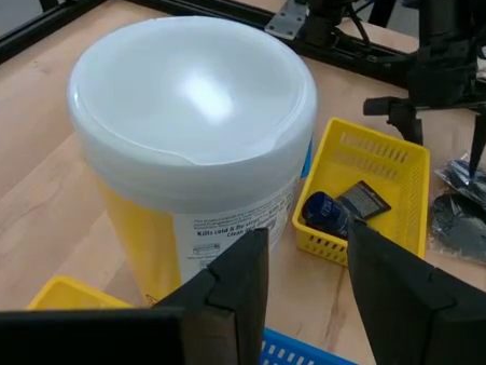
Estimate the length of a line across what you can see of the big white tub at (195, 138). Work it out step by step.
Real size: about 9.8 cm
Edge pixels: (99, 182), (315, 90)
Apparent size = sqrt((315 - 99)^2 + (182 - 90)^2) = 235 px
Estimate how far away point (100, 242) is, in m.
0.317
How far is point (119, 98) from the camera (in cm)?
13.3
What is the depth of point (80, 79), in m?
0.136
